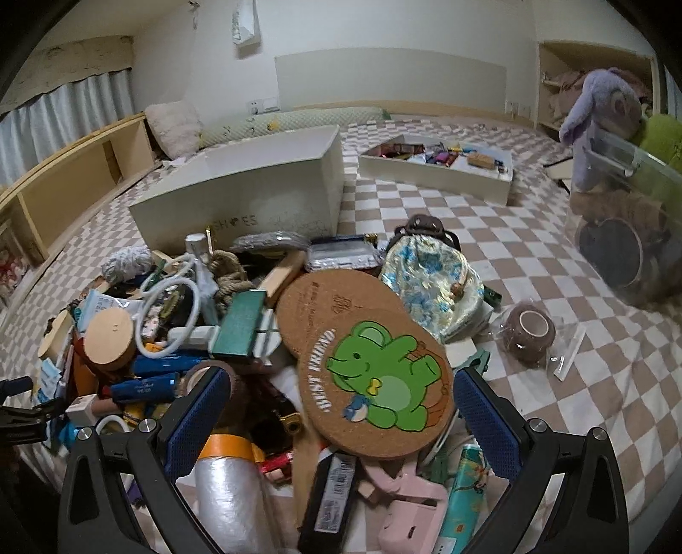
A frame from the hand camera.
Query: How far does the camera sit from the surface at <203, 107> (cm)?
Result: 97.5 centimetres
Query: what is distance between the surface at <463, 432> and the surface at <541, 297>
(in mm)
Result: 182 millimetres
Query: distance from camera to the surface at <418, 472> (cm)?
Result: 12.0 centimetres
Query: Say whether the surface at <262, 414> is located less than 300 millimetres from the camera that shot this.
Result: yes
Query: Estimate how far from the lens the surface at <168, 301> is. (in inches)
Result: 8.4 inches
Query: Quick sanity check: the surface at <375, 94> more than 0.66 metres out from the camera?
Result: yes
